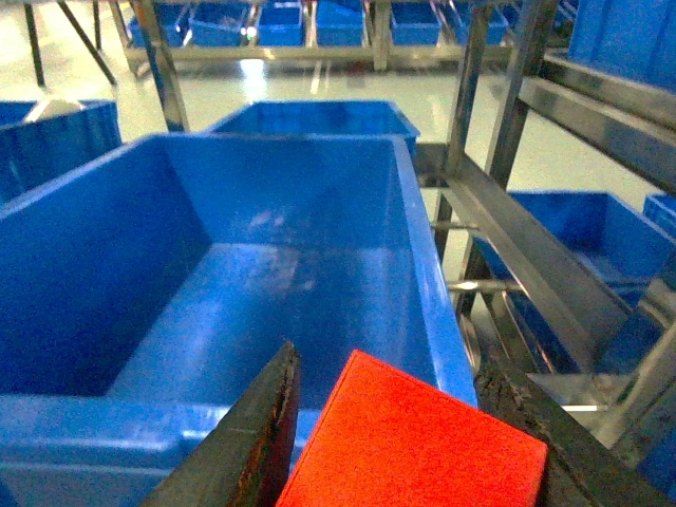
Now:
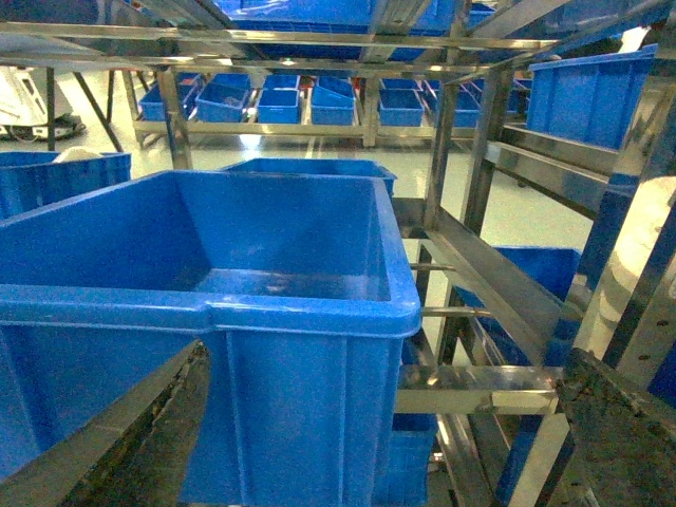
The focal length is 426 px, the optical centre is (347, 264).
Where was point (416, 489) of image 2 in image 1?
hidden
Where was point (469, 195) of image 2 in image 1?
[497, 141]
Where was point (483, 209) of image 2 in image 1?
[512, 156]
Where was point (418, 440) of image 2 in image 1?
hidden
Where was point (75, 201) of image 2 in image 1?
[35, 197]
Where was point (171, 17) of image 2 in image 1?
out of view
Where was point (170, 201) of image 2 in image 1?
[158, 171]
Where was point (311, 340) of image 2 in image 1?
hidden
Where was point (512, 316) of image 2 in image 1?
[551, 298]
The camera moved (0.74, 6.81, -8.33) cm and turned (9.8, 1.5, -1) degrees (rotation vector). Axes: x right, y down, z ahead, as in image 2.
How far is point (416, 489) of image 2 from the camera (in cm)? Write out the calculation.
Same point in image 1: hidden, so can't triangulate
Depth by eye: about 76.8 cm
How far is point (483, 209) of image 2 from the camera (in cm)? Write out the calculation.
Same point in image 1: (512, 156)
Lens distortion: small
With the camera's turn undone = (512, 156) rotated by (-9.8, -1.5, 1) degrees = (496, 234)
Parallax in y = 234 - 209 = 25 px
Pixels from centre = 234 - 264 = -30 px
Depth = (focal length * move down - pixels from centre * move ahead) / parallax = (426 * 6.81 - (-30) * (-8.33)) / 25 = (2901.06 - 249.9) / 25 = 2651.16 / 25 = 106.0 cm
